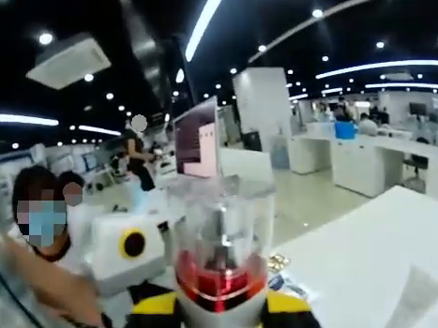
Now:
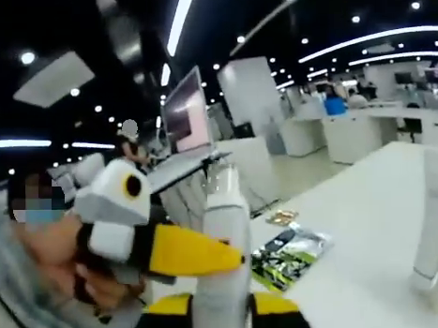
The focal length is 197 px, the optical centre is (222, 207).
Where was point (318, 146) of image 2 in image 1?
[322, 165]
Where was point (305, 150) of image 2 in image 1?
[309, 168]
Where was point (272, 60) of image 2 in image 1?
[290, 72]
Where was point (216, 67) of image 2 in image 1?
[233, 71]
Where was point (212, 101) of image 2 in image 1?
[223, 103]
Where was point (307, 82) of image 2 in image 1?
[320, 98]
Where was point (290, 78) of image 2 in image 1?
[304, 91]
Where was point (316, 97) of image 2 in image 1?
[327, 115]
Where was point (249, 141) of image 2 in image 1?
[255, 156]
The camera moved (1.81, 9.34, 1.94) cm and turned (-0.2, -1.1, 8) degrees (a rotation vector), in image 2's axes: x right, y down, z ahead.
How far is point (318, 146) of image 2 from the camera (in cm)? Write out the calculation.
Same point in image 1: (322, 165)
Lens distortion: too large to triangulate
Depth by eye ≈ 328.5 cm
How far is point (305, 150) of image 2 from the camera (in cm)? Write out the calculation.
Same point in image 1: (309, 168)
Lens distortion: too large to triangulate
Depth by eye ≈ 326.4 cm
